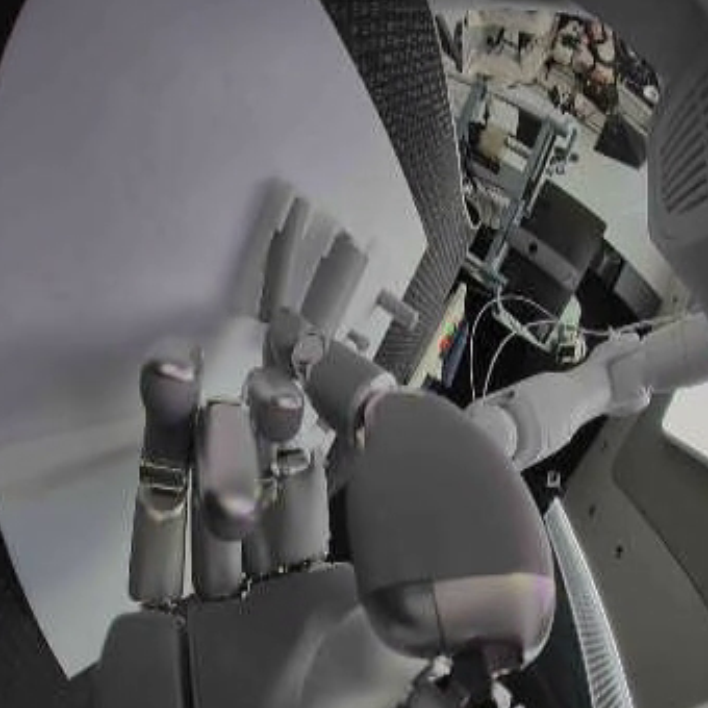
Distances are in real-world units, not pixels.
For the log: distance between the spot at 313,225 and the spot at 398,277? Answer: about 17.9 centimeters
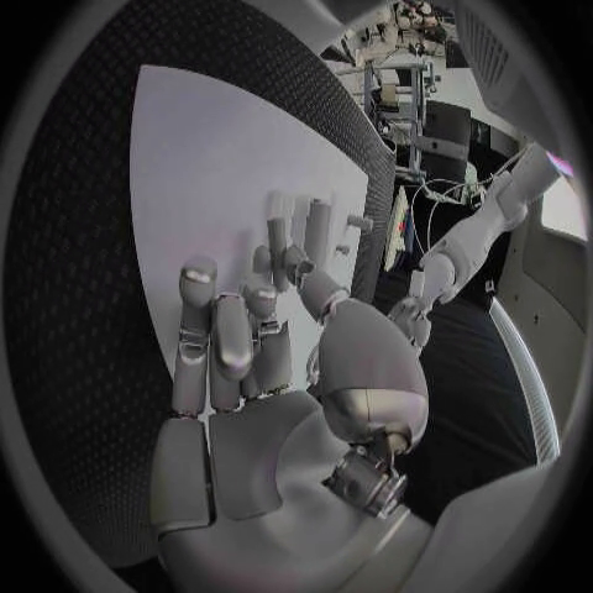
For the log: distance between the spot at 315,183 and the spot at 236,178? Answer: about 10.6 centimeters
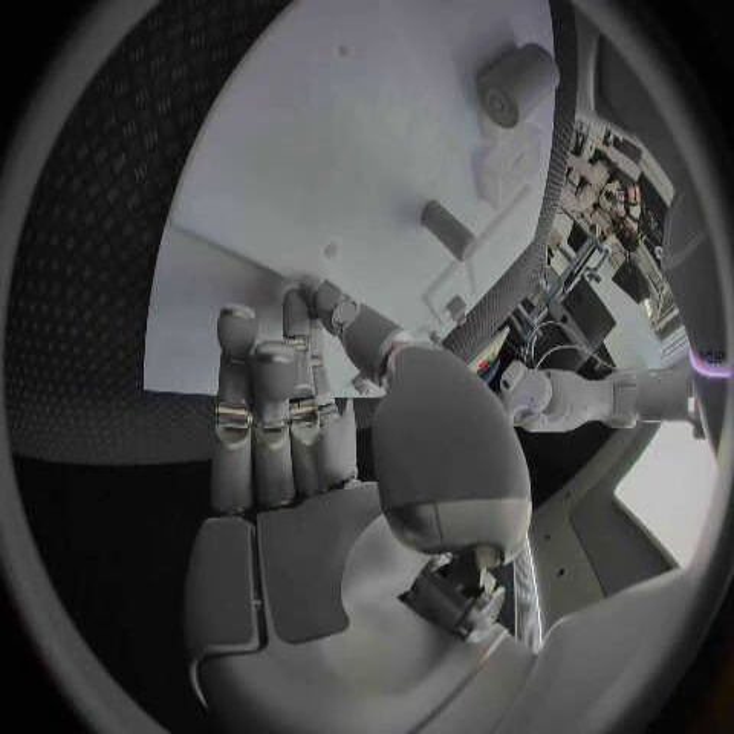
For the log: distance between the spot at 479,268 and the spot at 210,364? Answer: about 31.2 centimeters
